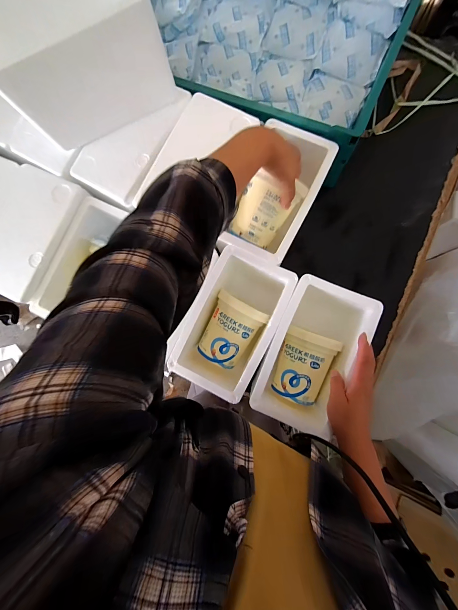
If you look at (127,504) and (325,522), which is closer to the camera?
(127,504)

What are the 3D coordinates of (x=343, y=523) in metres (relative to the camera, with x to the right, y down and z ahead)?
(0.112, 0.214, 0.251)

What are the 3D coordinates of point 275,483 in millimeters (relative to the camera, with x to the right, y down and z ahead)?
(49, 188, 269)

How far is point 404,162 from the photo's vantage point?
2.002 ft

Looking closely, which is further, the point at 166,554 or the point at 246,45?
the point at 246,45

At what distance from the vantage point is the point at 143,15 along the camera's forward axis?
0.36 m

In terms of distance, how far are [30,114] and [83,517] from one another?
0.56 metres

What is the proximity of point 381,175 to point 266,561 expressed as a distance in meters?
0.74

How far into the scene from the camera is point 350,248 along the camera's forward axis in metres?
0.60

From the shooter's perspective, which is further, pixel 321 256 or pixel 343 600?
pixel 321 256

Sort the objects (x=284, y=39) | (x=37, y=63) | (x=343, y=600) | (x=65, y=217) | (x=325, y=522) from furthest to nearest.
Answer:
1. (x=284, y=39)
2. (x=65, y=217)
3. (x=37, y=63)
4. (x=325, y=522)
5. (x=343, y=600)

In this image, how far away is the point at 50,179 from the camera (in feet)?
1.65

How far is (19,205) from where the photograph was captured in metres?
0.50

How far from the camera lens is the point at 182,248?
0.893ft

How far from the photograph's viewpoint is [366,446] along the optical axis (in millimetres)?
392

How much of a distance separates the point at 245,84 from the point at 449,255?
24.13 inches

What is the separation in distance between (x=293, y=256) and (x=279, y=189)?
7.53 inches

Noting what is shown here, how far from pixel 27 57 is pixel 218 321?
18.80 inches

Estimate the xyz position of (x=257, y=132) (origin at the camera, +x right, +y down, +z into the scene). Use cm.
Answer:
(3.9, -23.1, 34.2)

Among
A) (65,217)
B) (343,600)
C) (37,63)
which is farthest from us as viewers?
(65,217)

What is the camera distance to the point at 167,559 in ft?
0.47

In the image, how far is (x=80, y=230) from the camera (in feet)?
1.68
